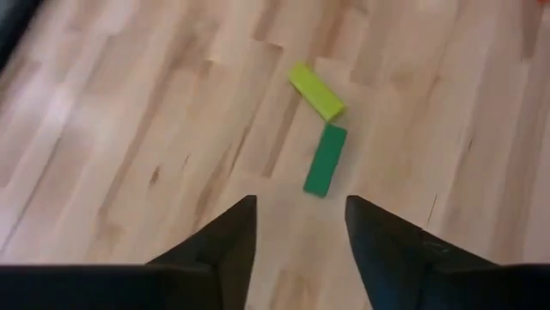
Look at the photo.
if the hand moves 30cm straight ahead, does it still fall short of the green bar at 326,159
Yes or no?
Answer:
No
On the wrist camera, does the arm need to shift up or down to be pointed dead at the yellow-green bar at 317,89?
Answer:
up
How far is the yellow-green bar at 317,89 laterally from where the fingertips are, in centimetres? Round it. Number only. Use signs: + is right.
Answer:
3
Is the robot's tool lined up with the green bar at 326,159, allowing 4cm of error? Yes or no?
Answer:
No
Report the distance the yellow-green bar at 317,89 lies ahead of the fingertips along the gripper's heading. Give it in centimetres. Round it. Number only.
Answer:
22
